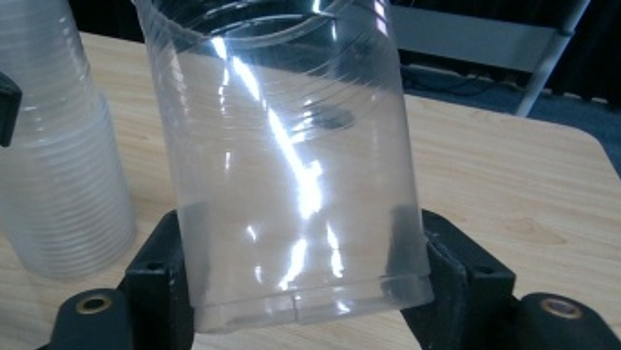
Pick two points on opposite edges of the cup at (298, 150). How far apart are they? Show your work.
Actual size ≈ 5.0 cm
Edge pixels: (170, 169), (408, 134)
Size in the image = √((408 − 170)² + (169 − 134)²) = 241 px
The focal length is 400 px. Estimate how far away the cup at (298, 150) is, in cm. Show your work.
Distance = focal length × actual size / size in the image = 400 × 5.0 / 241 = 8.3 cm
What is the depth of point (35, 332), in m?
0.202
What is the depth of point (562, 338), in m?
0.059
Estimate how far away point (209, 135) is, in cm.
7.8
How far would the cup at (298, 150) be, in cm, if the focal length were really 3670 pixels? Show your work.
Distance = focal length × actual size / size in the image = 3670 × 5.0 / 241 = 76.1 cm
